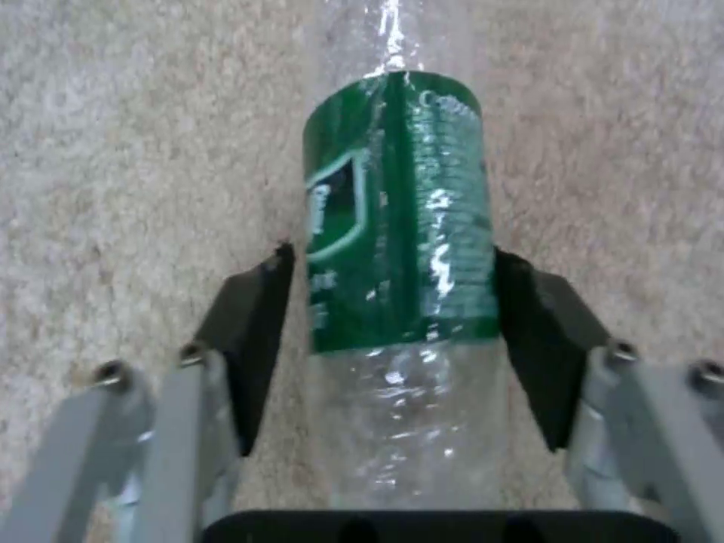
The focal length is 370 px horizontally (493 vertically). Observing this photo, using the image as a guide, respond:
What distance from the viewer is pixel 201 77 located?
16.4 centimetres

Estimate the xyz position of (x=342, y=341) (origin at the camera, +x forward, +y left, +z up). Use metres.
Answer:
(0.103, 0.006, -0.014)

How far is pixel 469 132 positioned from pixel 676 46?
0.117 m

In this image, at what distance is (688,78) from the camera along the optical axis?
156 mm

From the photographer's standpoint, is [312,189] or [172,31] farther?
[172,31]

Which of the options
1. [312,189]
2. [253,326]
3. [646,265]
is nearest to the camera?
[253,326]

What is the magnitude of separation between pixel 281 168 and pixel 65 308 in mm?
109

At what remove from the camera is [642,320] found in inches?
6.13

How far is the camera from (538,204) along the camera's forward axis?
0.518ft

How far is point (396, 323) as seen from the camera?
0.323ft

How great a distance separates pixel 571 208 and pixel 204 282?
0.532 feet

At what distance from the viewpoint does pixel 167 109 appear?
164 mm

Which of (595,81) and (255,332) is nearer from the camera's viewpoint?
(255,332)

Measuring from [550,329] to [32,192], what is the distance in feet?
0.708

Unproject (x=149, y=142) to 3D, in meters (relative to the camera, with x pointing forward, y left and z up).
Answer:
(0.164, 0.097, 0.044)

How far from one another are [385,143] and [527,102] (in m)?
0.088

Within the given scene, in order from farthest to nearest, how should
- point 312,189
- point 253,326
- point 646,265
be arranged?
point 646,265
point 312,189
point 253,326

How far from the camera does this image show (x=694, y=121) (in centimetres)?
15.6

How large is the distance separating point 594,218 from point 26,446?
0.262 meters

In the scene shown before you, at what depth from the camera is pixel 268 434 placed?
0.525 feet

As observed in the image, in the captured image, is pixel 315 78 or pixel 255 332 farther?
pixel 315 78

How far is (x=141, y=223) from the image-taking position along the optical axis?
0.164 metres

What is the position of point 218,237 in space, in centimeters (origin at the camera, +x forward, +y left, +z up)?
(16.2, 6.5, 1.2)
